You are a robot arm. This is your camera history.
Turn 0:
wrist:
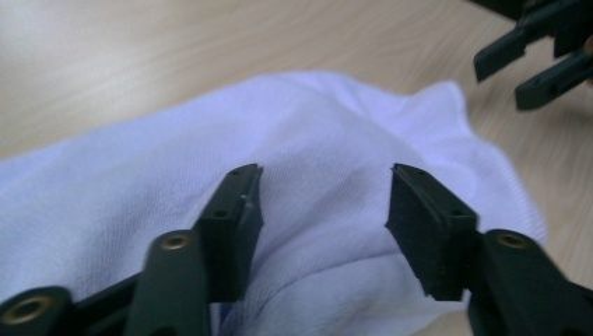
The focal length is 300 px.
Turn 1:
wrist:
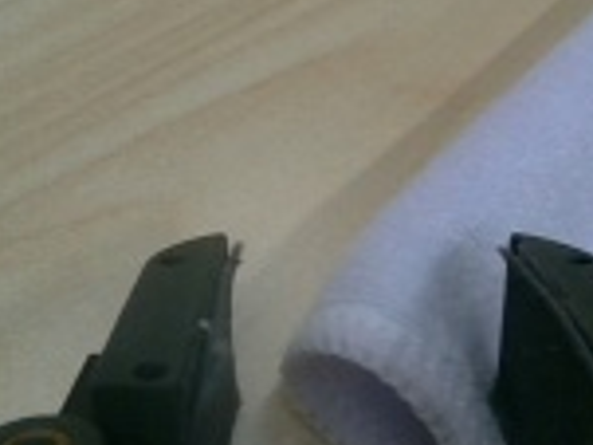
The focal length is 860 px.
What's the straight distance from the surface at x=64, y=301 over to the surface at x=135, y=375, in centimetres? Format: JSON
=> {"value_cm": 4}
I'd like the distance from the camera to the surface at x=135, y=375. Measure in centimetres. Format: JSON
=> {"value_cm": 7}
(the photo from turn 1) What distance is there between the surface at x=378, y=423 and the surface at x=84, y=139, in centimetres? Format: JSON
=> {"value_cm": 6}
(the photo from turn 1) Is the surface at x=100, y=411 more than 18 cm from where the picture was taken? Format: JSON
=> {"value": false}
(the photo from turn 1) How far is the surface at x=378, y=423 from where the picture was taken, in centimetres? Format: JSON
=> {"value_cm": 9}
